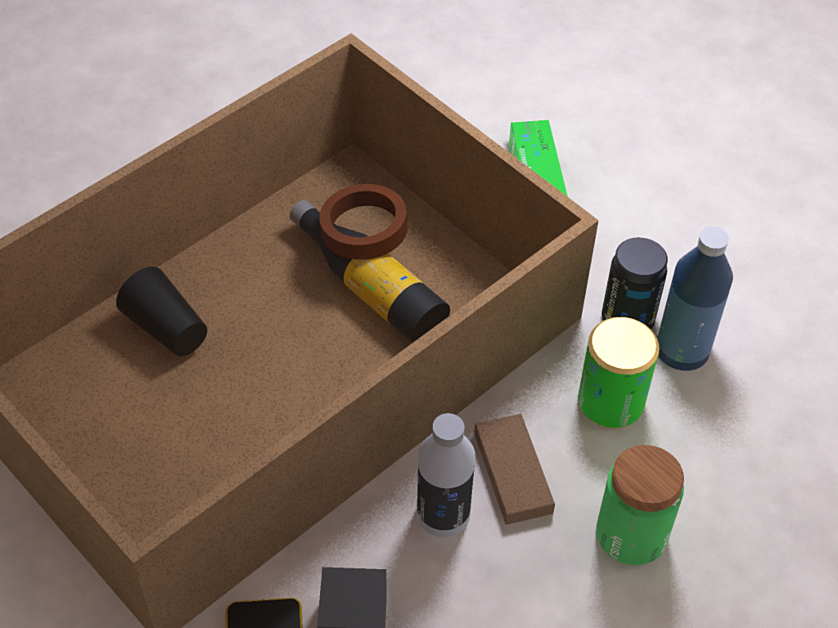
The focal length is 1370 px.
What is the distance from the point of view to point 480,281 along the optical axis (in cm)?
161.9

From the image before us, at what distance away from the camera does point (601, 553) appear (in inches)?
55.33

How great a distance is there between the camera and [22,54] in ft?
6.08

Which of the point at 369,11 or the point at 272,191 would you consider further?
the point at 369,11

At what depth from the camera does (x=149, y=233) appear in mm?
1576

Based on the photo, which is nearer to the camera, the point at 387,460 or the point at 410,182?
the point at 387,460

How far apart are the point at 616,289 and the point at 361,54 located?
412mm

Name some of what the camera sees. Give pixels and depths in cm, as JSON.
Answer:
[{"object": "box", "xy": [514, 468], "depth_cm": 144.1}]

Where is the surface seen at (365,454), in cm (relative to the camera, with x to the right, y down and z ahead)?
(-5.5, 14.3, 140.3)

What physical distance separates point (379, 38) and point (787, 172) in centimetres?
57.6

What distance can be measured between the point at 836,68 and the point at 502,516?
2.767ft

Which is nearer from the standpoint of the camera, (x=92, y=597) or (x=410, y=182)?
(x=92, y=597)

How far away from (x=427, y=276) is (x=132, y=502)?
435 mm

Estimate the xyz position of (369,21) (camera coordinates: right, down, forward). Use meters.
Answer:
(-0.069, -0.405, 1.905)

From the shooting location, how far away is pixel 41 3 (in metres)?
1.92

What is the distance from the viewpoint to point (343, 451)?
136.3 centimetres

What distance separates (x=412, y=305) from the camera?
4.995ft

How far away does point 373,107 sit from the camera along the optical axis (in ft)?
5.46
